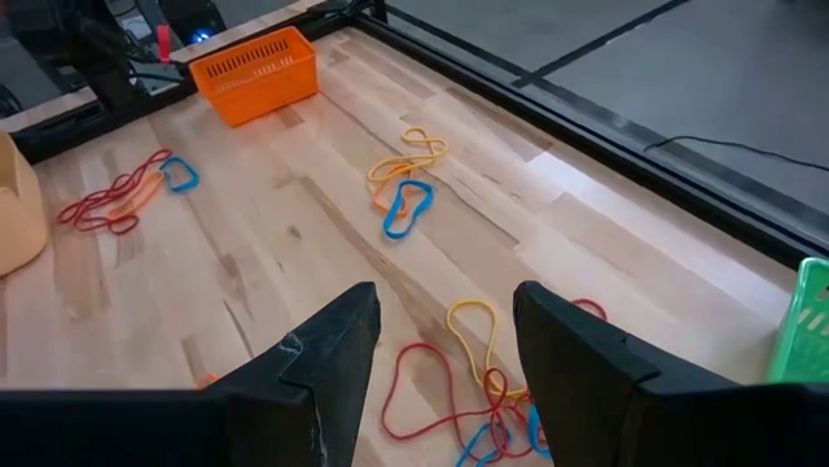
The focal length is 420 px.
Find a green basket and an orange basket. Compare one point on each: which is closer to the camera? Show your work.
Green basket: at (798, 365), depth ≈ 26.2 cm
Orange basket: at (246, 91), depth ≈ 51.9 cm
Compare the depths: 26.2 < 51.9
Closer to the camera: green basket
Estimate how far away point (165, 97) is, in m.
0.604
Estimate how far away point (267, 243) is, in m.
0.403
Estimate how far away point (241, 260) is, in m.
0.393
